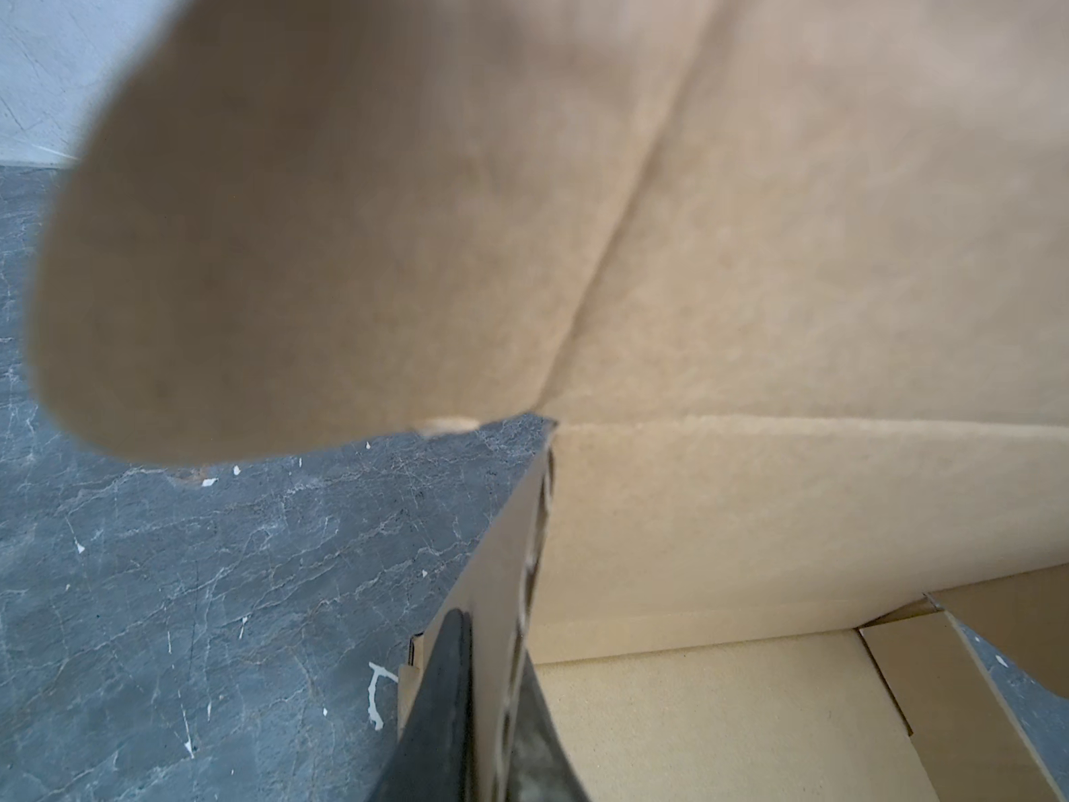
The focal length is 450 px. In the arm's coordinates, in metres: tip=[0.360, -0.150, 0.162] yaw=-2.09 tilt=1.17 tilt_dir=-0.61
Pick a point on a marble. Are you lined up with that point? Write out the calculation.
Marble: pixel (132, 629)
Going straight down, the gripper lands at: (409, 722)
Gap right in the picture: about -0.129 m
Gap up in the picture: about 0.031 m
Picture right, in the arm's axes = (cos(yaw), sin(yaw)) = (cos(-2.09), sin(-2.09)) = (-0.496, -0.868)
Picture up, in the arm's axes = (-sin(yaw), cos(yaw)) = (0.868, -0.496)
Move = gap right * picture right + gap up * picture up = -0.129 * (-0.496, -0.868) + 0.031 * (0.868, -0.496) = (0.091, 0.097) m
Target = tip + move = (0.360, -0.150) + (0.091, 0.097) = (0.451, -0.053) m
Length of the move = sqrt(0.091^2 + 0.097^2) = 0.133 m
Lined up (within 0.02 m)? 0.133 >= 0.02, so no
